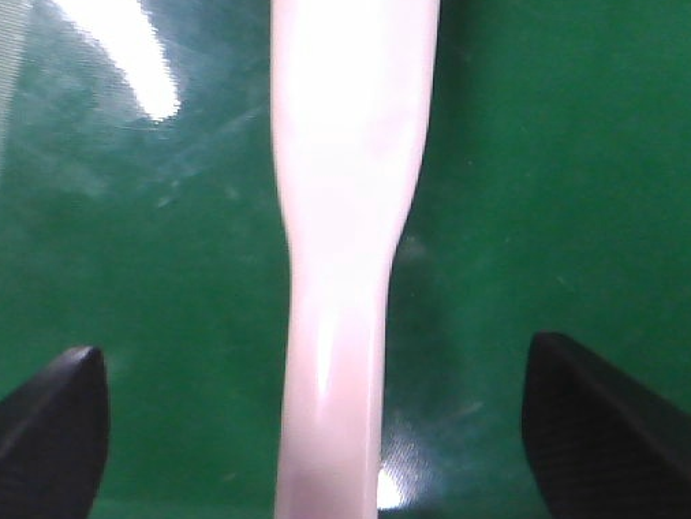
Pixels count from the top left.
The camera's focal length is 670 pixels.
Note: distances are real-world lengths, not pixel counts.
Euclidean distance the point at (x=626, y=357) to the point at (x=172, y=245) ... 15 cm.
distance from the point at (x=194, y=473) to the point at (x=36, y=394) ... 15 cm.
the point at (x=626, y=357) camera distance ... 23 cm.
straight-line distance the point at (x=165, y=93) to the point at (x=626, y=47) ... 14 cm.
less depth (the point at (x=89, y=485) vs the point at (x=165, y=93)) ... The point at (x=89, y=485).
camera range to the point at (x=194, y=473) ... 24 cm.
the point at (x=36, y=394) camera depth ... 10 cm.
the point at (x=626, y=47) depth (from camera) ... 21 cm.
